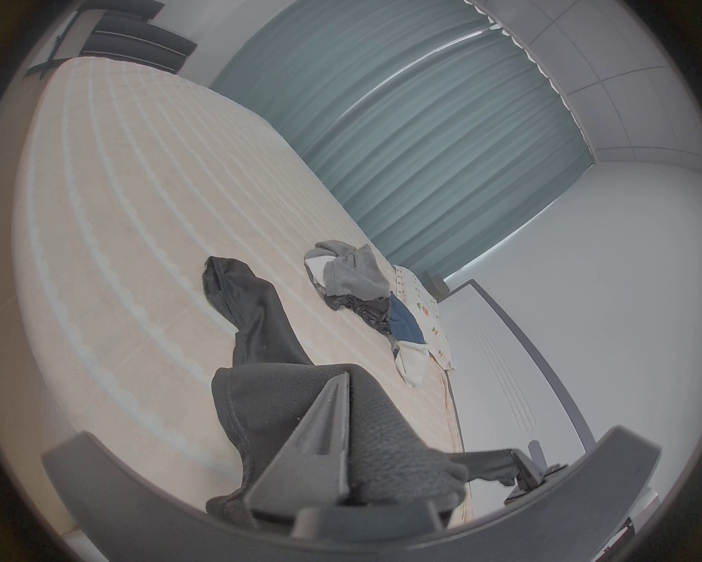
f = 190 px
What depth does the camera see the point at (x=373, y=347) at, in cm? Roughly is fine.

Its depth is about 52 cm.

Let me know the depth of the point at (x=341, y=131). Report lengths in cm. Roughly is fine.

Approximately 136 cm.

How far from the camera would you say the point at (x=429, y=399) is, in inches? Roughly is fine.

I'd say 24 in.

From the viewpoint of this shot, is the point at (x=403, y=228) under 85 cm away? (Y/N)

N

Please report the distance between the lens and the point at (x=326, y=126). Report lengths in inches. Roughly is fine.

Close to 53 in.

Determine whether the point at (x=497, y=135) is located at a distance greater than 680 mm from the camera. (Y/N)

Y

